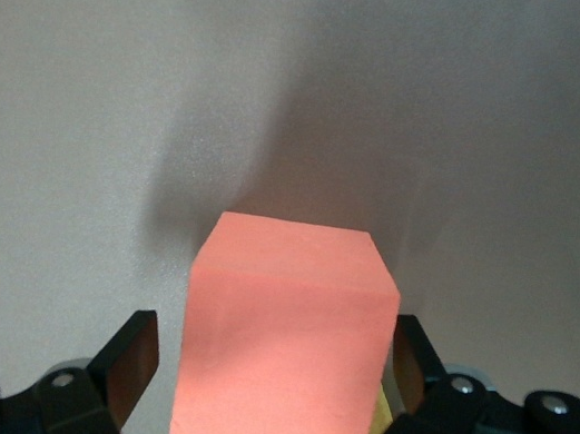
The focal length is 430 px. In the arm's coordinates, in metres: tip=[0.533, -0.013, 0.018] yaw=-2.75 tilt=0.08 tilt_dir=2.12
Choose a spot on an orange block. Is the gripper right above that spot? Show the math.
Orange block: pixel (293, 304)
Going straight down, the gripper lands at: (275, 339)
Gap right in the picture ≈ 0.008 m
Gap up in the picture ≈ 0.030 m
Picture right, in the arm's axes = (cos(yaw), sin(yaw)) = (cos(-2.75), sin(-2.75)) = (-0.924, -0.382)
Picture up, in the arm's axes = (-sin(yaw), cos(yaw)) = (0.382, -0.924)
Move = gap right × picture right + gap up × picture up = 0.008 × (-0.924, -0.382) + 0.030 × (0.382, -0.924) = (0.004, -0.031) m
Goal = tip + move = (0.533, -0.013) + (0.004, -0.031) = (0.537, -0.044) m
Length of the move = √(0.004² + (-0.031)²) = 0.031 m
Lined up (within 0.02 m)? 0.031 ≥ 0.02, so no
